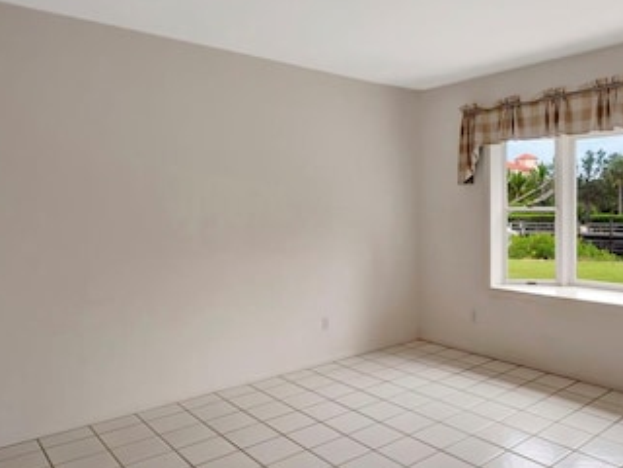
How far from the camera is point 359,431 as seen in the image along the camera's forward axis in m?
3.22

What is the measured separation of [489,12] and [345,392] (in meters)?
2.79

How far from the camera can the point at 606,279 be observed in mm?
3904

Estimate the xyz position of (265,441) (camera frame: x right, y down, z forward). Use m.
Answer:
(-0.22, 1.19, 3.22)

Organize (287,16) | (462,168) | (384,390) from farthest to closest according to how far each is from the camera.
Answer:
(462,168)
(384,390)
(287,16)

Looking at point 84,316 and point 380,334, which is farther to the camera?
point 380,334

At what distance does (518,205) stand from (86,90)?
3.48 meters

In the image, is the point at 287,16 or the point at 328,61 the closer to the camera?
the point at 287,16

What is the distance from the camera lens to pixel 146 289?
380cm

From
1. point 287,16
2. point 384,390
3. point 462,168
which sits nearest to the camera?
point 287,16

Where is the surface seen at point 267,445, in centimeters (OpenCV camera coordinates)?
(-21, 120, 317)

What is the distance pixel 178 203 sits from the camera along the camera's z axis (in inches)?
153

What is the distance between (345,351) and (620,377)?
2.28m

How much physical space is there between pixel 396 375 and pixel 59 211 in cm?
262

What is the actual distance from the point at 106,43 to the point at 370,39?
1.71 metres

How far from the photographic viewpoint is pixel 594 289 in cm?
399

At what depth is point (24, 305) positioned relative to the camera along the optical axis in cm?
344

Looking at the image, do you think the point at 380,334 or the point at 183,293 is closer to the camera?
the point at 183,293

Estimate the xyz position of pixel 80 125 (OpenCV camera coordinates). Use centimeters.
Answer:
(-139, -70, 352)

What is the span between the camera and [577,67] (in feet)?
11.7

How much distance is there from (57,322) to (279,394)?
1.50 metres

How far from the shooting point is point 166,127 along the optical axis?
3791 mm

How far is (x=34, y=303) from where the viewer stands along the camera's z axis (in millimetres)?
3462
